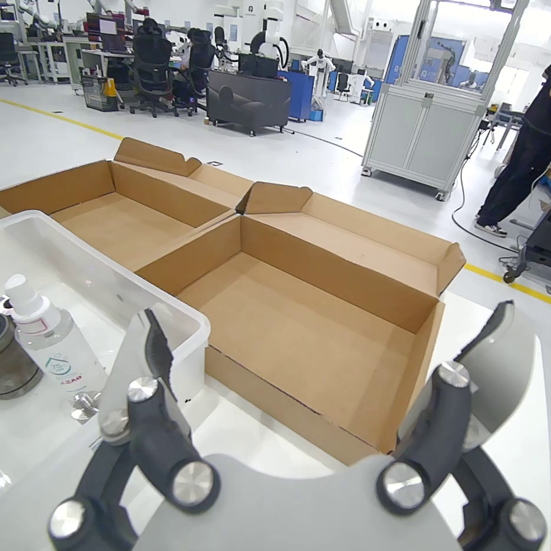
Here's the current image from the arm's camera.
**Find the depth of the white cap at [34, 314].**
Roughly 0.197 m from the viewpoint.

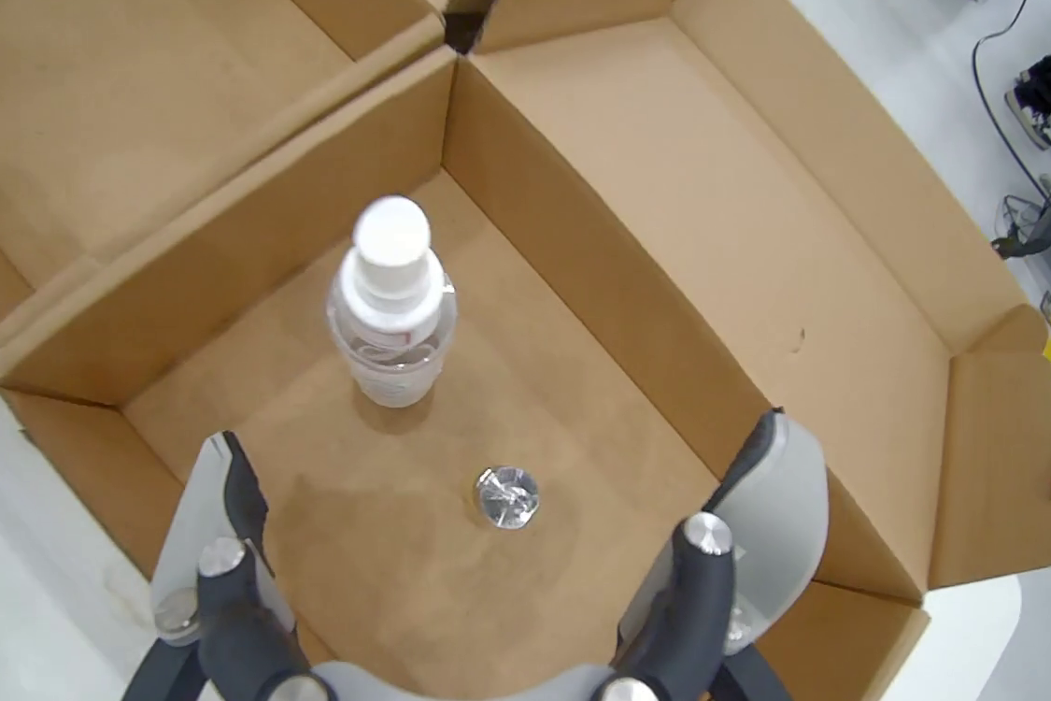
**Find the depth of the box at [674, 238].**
Roughly 0.191 m from the viewpoint.

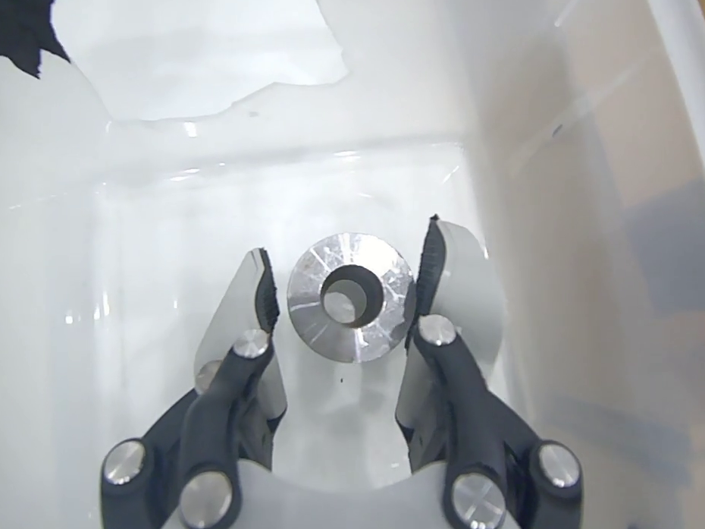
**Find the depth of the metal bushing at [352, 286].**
Roughly 0.110 m from the viewpoint.

